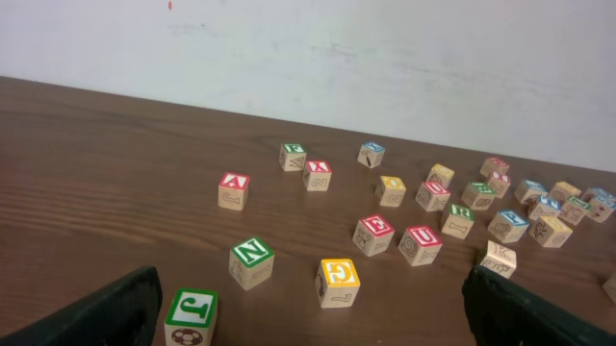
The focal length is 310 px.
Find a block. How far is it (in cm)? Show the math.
Position in the image: (337, 282)
Opposite edges: (337, 259), (337, 307)
Apparent span = 307 - 259 = 48 px
Actual span: about 4.1 cm
Distance = focal length * actual span / apparent span = 310 * 4.1 / 48 = 26.5 cm
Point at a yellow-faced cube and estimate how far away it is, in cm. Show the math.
Position in the image: (551, 232)
Opposite edges: (537, 221), (563, 243)
Apparent span = sqrt((563 - 537)^2 + (243 - 221)^2) = 34 px
Actual span: about 4.4 cm
Distance = focal length * actual span / apparent span = 310 * 4.4 / 34 = 40.1 cm
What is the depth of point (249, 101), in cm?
60.1
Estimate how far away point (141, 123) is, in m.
0.500
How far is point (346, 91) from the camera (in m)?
0.596
